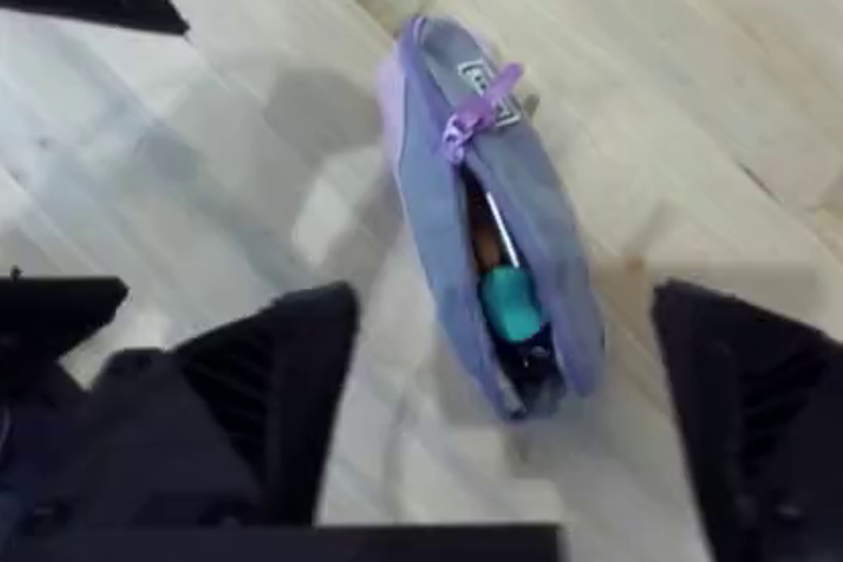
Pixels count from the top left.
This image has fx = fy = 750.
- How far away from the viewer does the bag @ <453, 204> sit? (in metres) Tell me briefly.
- Roughly 0.352 m.
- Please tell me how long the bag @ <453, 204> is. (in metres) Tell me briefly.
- My estimate is 0.223 m.
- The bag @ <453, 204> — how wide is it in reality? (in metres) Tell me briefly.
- Around 0.079 m across.
